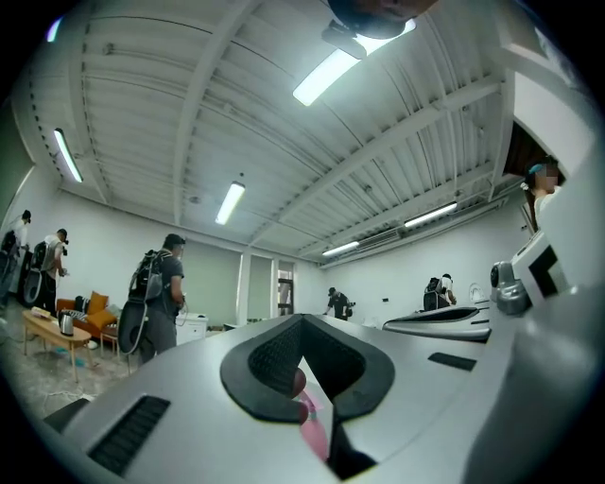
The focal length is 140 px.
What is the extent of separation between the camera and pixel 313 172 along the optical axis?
1.977 m

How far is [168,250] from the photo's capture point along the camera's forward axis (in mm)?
1069

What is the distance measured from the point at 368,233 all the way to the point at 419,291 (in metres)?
2.133

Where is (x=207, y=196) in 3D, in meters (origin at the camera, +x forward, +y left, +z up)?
(1.881, 1.434, 0.711)

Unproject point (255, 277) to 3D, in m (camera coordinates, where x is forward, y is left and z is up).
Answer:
(3.961, 1.341, -1.003)

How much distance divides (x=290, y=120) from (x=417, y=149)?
5.780 feet

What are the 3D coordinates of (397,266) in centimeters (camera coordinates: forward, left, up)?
(366.9, -276.6, -67.5)

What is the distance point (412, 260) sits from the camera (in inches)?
133.34

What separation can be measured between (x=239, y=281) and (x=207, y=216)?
1.839m

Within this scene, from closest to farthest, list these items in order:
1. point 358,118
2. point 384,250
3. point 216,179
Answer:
point 358,118
point 216,179
point 384,250

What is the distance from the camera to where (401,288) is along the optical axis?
3442 mm

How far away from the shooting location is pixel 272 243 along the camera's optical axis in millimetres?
4292

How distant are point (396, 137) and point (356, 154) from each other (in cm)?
53.1

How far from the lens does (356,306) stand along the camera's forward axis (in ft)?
14.188

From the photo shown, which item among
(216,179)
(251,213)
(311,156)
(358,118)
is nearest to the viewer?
(358,118)

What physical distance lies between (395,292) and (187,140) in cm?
536.4

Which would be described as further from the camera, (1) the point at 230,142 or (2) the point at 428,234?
(2) the point at 428,234

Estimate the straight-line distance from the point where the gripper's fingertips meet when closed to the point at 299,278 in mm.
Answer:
4924

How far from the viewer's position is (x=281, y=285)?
4532 millimetres

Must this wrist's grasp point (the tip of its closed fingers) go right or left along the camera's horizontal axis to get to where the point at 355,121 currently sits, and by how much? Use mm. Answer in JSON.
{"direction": "right", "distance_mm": 598}

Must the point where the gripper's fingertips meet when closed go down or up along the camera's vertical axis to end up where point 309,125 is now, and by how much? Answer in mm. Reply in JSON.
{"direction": "up", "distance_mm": 1375}

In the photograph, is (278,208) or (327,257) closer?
(278,208)

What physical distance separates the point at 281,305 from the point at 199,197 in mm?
3764

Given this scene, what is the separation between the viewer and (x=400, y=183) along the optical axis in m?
2.100

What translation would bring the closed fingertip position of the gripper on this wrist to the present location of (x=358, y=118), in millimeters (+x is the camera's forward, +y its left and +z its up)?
(1122, -623, 1442)

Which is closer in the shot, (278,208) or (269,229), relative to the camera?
(278,208)

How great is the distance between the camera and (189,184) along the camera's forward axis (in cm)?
194.2
